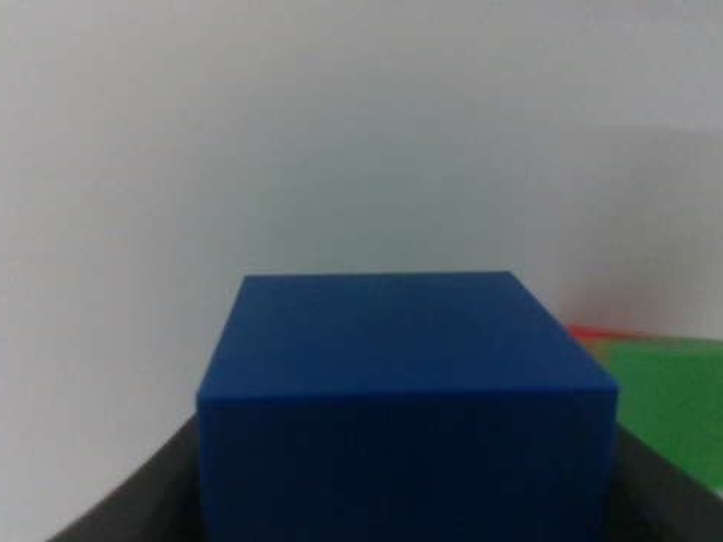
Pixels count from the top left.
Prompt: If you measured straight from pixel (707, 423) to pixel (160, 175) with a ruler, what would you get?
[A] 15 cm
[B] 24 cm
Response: B

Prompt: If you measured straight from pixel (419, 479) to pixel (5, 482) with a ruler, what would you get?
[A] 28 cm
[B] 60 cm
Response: A

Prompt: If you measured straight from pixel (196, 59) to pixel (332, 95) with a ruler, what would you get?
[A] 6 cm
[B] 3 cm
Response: A

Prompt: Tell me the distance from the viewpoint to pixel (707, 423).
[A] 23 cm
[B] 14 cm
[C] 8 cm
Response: A

